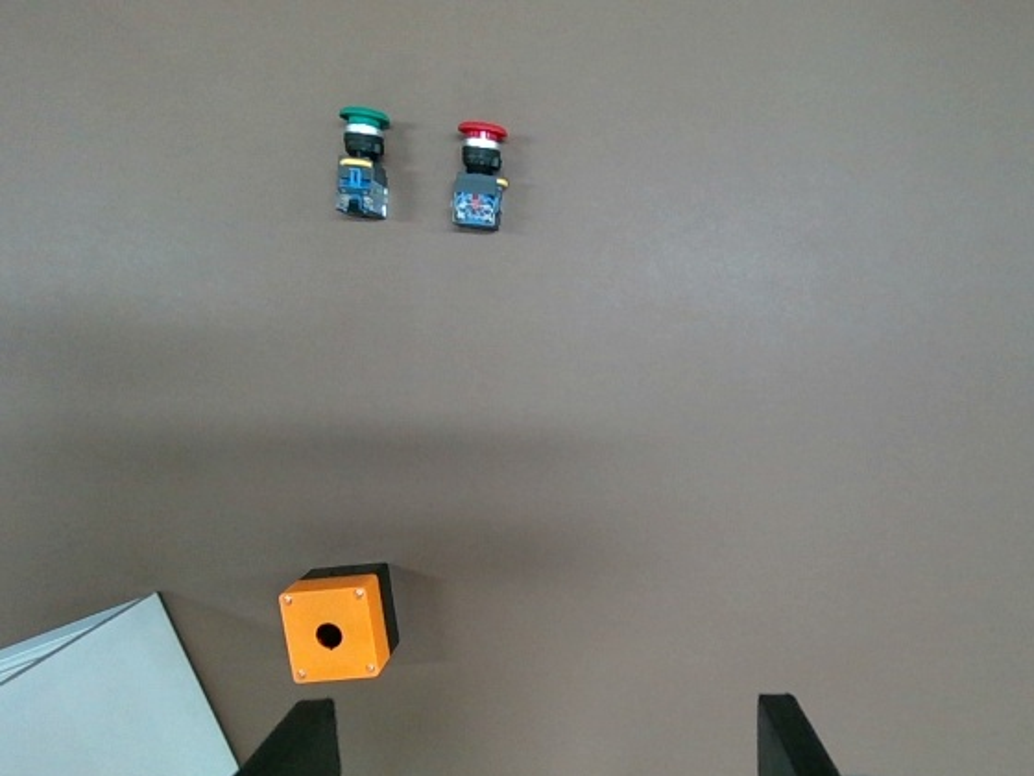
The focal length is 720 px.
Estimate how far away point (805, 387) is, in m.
0.604
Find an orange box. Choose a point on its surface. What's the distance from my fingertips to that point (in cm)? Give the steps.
Where the fingertips would meet: at (548, 706), depth ≈ 16.4 cm
Orange box: at (338, 610), depth ≈ 57.4 cm
Ahead = object depth − fingertip depth = 57.4 − 16.4 = 41.0 cm
Right of the fingertips ≈ -19.6 cm
Down from the fingertips ≈ 7.3 cm
Straight-line distance = √(ahead² + right² + down²) = √(41.0² + (-19.6)² + 7.3²) = 46.0 cm
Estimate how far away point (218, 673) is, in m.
0.651
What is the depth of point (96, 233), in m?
0.589
